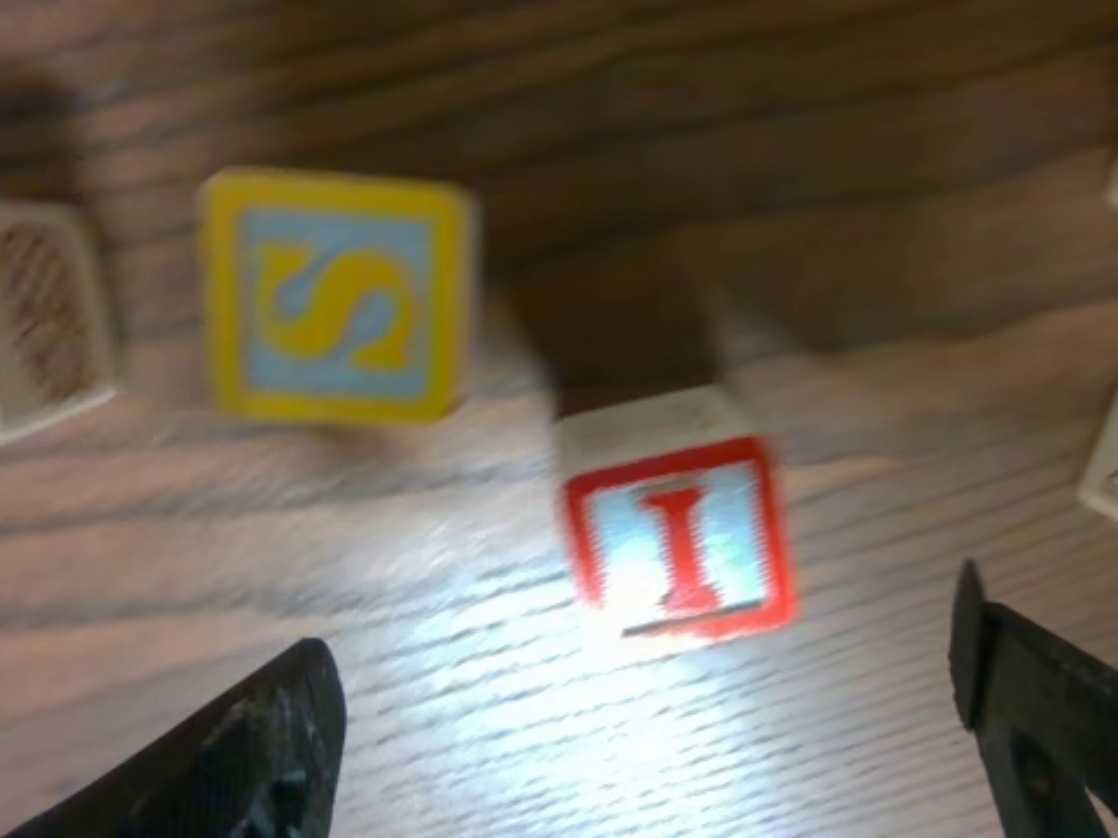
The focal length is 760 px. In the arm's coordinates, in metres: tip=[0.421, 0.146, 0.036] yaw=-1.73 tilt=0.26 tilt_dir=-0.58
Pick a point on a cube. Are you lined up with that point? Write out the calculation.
Cube: pixel (3, 338)
Spot straight below the gripper: (619, 639)
Gap right in the picture ≈ -0.079 m
Gap up in the picture ≈ 0.043 m
Picture right, in the arm's axes = (cos(yaw), sin(yaw)) = (cos(-1.73), sin(-1.73)) = (-0.159, -0.987)
Picture up, in the arm's axes = (-sin(yaw), cos(yaw)) = (0.987, -0.159)
Move = gap right × picture right + gap up × picture up = -0.079 × (-0.159, -0.987) + 0.043 × (0.987, -0.159) = (0.055, 0.071) m
Target = tip + move = (0.421, 0.146) + (0.055, 0.071) = (0.476, 0.217) m
Length of the move = √(0.055² + 0.071²) = 0.090 m
Lined up (within 0.02 m)? 0.090 ≥ 0.02, so no
